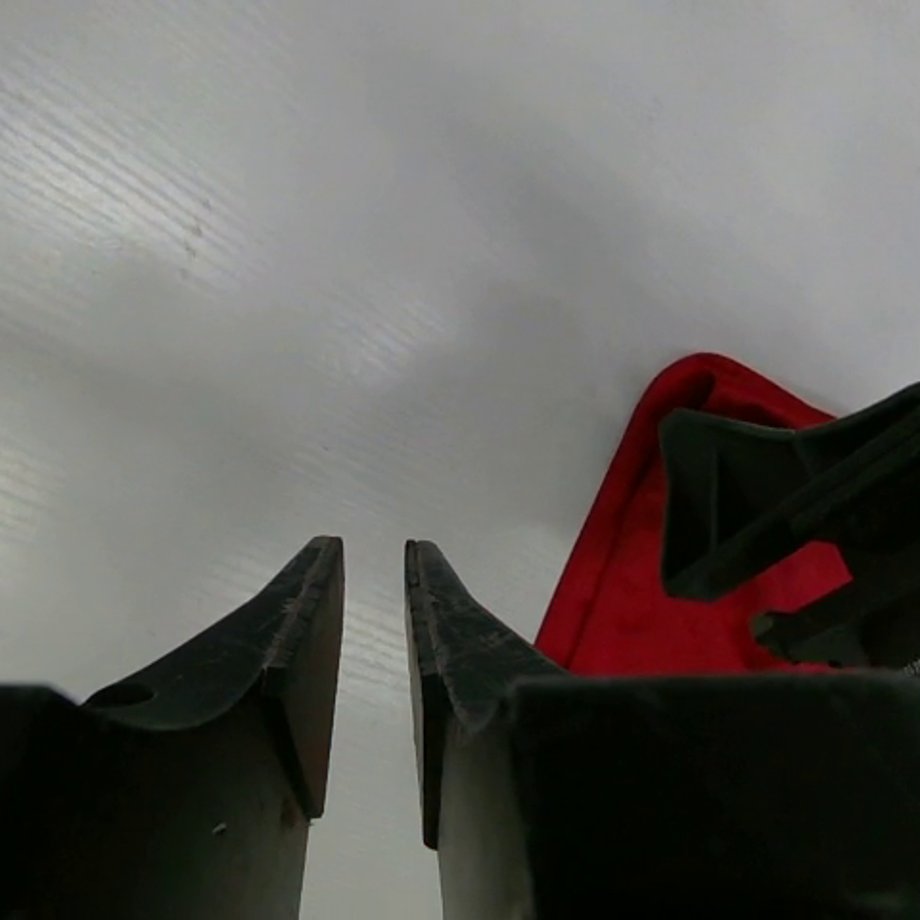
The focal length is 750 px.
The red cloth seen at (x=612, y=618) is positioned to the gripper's right.
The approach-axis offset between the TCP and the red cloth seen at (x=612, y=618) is 3.1 inches.
